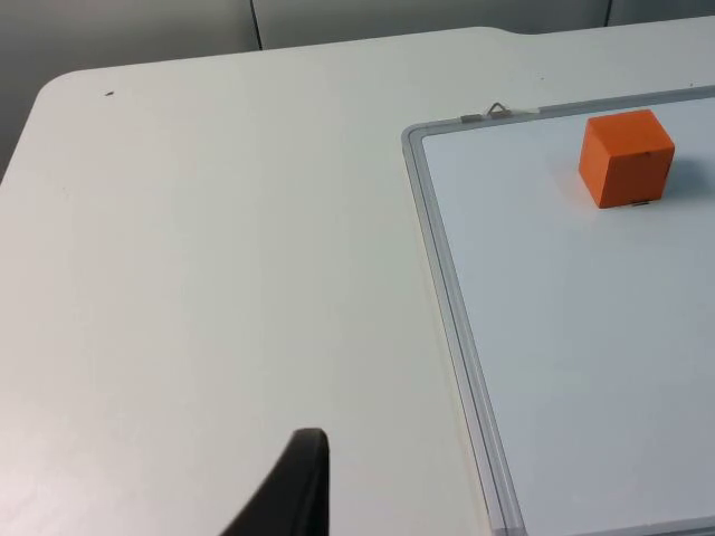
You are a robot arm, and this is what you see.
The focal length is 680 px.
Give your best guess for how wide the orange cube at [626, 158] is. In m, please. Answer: 0.073 m
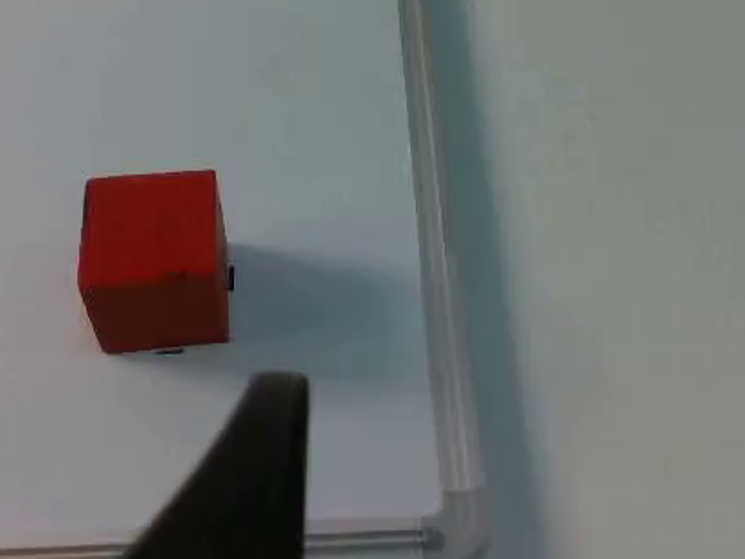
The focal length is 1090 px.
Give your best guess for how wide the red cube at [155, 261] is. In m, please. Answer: 0.052 m
